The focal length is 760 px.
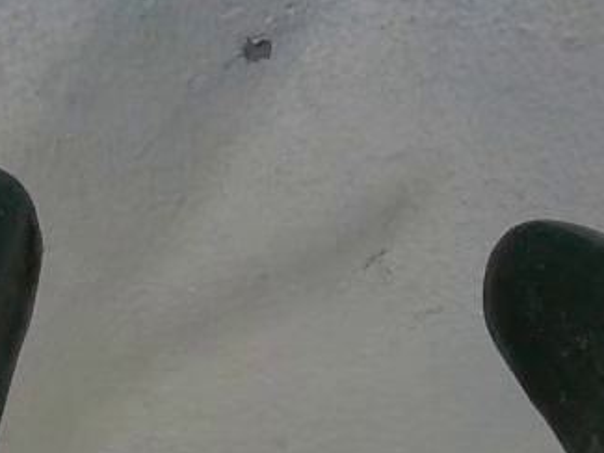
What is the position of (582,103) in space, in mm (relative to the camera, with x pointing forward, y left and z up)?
(224, -80, 36)

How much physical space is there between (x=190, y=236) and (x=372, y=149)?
6.3cm

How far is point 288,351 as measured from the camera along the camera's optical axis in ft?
0.891

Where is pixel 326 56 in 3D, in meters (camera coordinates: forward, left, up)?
(0.207, -0.006, 0.047)

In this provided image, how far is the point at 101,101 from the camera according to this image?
0.208 metres

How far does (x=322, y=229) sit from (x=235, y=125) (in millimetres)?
46

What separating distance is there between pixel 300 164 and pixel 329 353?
81 millimetres

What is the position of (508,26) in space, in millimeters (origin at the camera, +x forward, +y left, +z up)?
(209, -55, 54)

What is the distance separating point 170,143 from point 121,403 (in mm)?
112

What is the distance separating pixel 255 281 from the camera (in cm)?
25.0

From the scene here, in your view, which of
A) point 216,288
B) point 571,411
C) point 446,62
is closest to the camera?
point 571,411

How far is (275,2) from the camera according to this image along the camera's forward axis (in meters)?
0.198

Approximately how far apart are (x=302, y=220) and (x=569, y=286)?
0.494 ft

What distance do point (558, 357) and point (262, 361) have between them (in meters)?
0.189

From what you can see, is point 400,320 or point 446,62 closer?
point 446,62

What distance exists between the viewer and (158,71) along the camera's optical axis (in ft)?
0.673

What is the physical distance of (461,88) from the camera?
21.7 centimetres

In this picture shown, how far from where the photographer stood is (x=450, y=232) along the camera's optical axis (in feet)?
0.810

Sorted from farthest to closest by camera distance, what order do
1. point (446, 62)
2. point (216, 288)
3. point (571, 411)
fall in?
point (216, 288), point (446, 62), point (571, 411)

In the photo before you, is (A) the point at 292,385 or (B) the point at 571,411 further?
(A) the point at 292,385

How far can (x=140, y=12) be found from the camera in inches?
7.68

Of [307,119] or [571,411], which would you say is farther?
[307,119]

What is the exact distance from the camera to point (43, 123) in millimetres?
210
